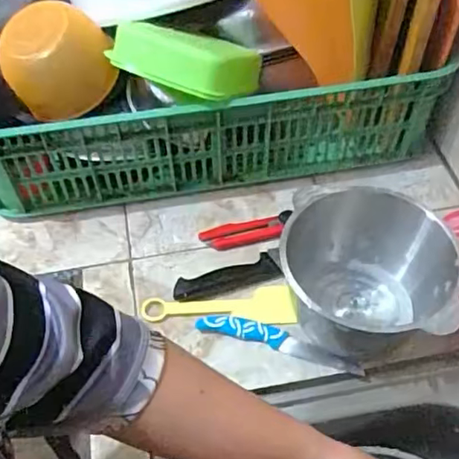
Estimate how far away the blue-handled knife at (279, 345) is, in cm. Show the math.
Opposite edges: (195, 320), (363, 369)
Real size parallel to the image plane: about 18.8 cm
Size in pixels = sqrt((363 - 195)^2 + (369 - 320)^2) = 175 px
Focal length: about 550 px
Depth = focal length * real size / size in pixels = 550 * 18.8 / 175 = 59.1 cm
